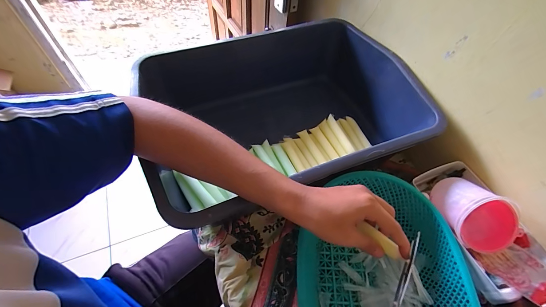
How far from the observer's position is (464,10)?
0.40m

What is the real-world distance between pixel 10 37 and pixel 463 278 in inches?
74.36

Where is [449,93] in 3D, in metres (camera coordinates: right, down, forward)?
(0.310, -0.105, 0.450)

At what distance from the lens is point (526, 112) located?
1.183 ft

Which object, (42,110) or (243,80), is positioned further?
(243,80)

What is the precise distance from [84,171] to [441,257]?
488 millimetres

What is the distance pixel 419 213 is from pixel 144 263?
52.6 cm

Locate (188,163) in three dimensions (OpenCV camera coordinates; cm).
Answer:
(-10.8, 1.2, 32.9)

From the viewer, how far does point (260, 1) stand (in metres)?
0.93

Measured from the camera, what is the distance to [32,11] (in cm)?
124.1

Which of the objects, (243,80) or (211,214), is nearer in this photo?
(211,214)

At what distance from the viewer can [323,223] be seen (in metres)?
0.29

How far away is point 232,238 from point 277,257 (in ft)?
0.27

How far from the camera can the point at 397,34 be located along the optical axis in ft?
1.70

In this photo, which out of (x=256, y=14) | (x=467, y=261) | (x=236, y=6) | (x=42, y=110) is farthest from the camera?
(x=236, y=6)

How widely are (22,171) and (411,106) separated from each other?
1.876ft

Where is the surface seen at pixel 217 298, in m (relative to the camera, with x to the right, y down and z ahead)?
(-0.122, 0.317, 0.563)

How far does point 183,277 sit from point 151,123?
0.34 meters

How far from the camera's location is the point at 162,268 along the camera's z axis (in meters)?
0.51

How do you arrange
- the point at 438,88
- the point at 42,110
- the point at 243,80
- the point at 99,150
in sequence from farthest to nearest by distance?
the point at 243,80 → the point at 438,88 → the point at 99,150 → the point at 42,110

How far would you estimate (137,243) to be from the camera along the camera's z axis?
113.3 cm

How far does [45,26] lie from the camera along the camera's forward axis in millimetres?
1304

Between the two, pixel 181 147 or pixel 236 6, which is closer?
pixel 181 147
